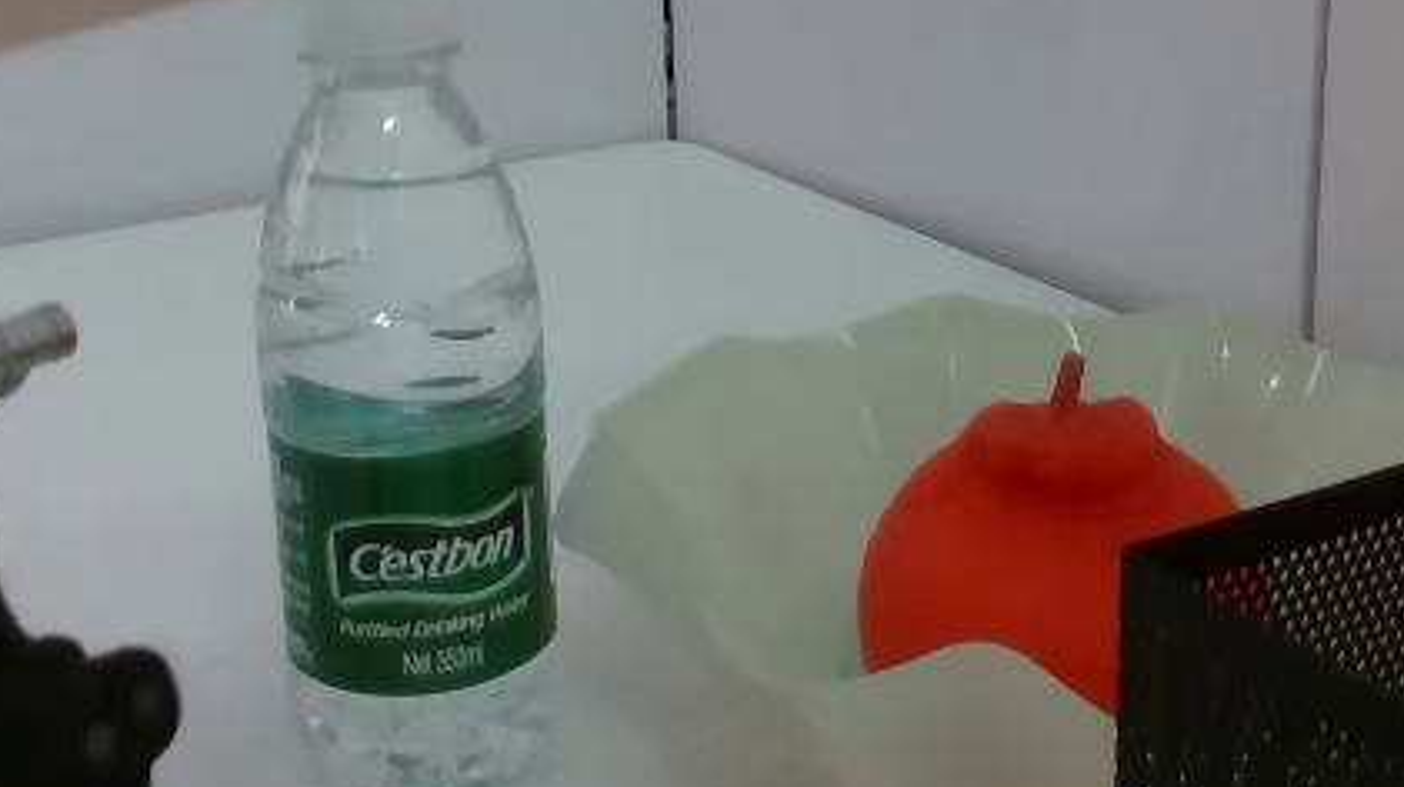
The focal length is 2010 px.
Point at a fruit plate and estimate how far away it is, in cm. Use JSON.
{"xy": [718, 498], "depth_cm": 50.3}
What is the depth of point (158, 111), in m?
0.894
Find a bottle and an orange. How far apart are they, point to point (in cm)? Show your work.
Bottle: pixel (408, 431), depth ≈ 40.7 cm
Orange: pixel (1035, 545), depth ≈ 42.2 cm
Difference in the image plane ≈ 13.2 cm
Depth difference = 42.2 - 40.7 = 1.5 cm
Straight-line distance = √(difference in the image plane² + depth difference²) = √(13.2² + 1.5²) = 13.3 cm
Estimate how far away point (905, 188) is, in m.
0.850
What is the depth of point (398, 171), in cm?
40.6
